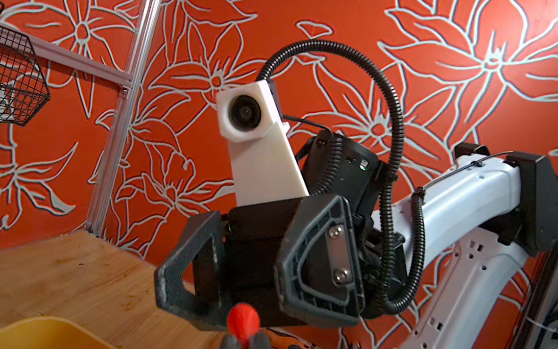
How far does the camera sit from the spot at (320,148), in cm?
23.2 centimeters
Range to the spot at (0,274), in cm?
54.1 centimeters
How far away does the spot at (472,185) sit from the point where this was shot, in cm?
37.5 centimeters
Tell me if the spot at (24,12) is nearer to the camera than 100 centimeters. (Y/N)
Y
distance camera the spot at (509,74)
I need it in cm.
71.8 centimeters
What's the straight distance from the spot at (0,274) over to the spot at (24,12), in cm?
44.7 centimeters
Looking at this photo, what's the depth of the spot at (51,192), in cm?
73.1 centimeters
Estimate depth: the spot at (120,347). I need it in cm.
49.6 centimeters
